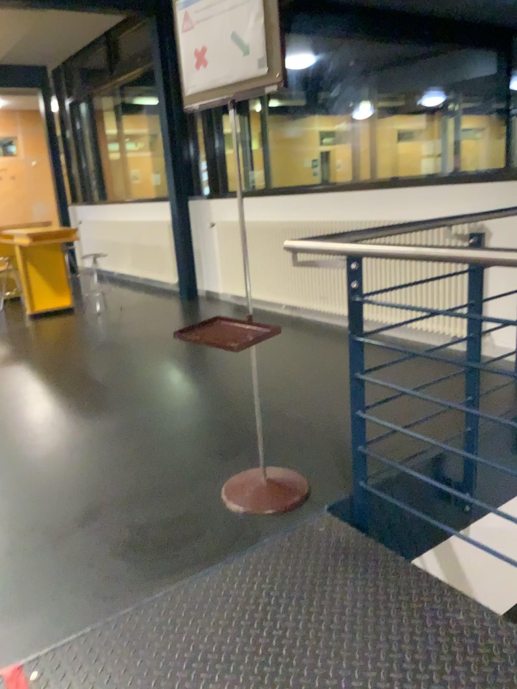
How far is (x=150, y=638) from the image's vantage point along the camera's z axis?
5.19 ft

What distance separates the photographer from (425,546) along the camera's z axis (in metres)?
2.37

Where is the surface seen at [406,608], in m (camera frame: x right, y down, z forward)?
(0.42, 0.76, 1.62)

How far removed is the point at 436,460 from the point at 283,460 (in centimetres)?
65

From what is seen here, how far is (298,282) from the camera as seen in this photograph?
4906 mm

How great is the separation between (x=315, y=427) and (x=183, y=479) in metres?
0.74

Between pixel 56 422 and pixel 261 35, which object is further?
pixel 56 422

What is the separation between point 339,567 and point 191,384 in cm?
199

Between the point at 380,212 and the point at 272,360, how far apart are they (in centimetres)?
140

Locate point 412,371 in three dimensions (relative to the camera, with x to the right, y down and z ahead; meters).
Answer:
(0.78, 0.17, 2.92)

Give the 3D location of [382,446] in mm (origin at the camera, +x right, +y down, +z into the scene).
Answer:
(538, 473, 2480)

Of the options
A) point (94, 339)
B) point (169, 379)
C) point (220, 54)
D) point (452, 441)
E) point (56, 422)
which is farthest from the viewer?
point (94, 339)

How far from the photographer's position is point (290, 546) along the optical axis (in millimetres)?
1954

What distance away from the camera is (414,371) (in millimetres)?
2912

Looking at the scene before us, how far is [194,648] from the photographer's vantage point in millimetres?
1533

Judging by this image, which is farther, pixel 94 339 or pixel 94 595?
pixel 94 339

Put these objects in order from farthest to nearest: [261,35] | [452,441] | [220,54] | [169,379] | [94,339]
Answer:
[94,339]
[169,379]
[452,441]
[220,54]
[261,35]

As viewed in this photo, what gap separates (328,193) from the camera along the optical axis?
15.4 ft

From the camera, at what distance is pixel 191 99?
6.70 ft

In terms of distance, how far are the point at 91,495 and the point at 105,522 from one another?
0.24m

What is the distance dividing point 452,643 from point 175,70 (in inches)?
79.1

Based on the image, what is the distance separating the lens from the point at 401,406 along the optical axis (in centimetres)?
263

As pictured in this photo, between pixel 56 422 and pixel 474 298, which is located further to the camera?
pixel 56 422
